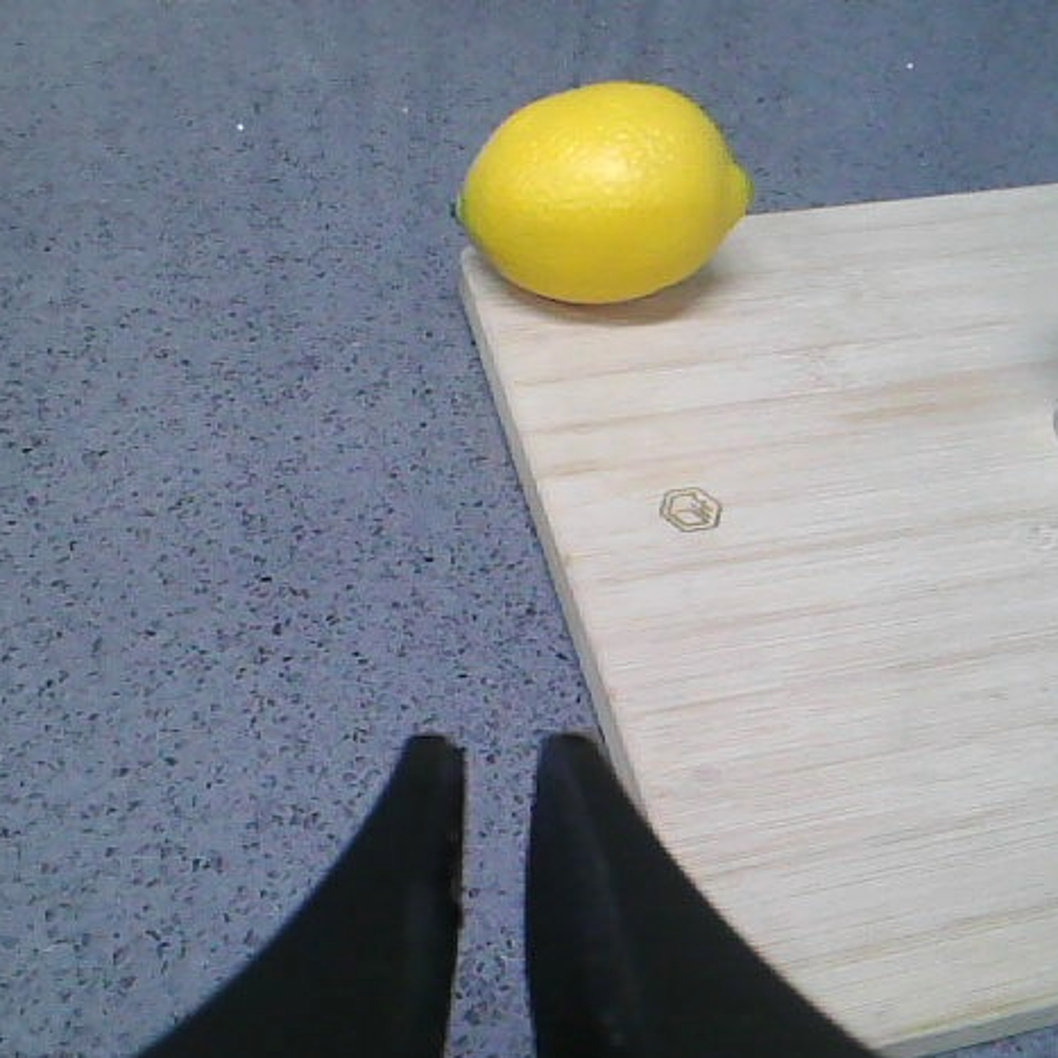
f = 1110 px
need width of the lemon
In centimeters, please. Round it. 8 centimetres
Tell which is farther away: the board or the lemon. the lemon
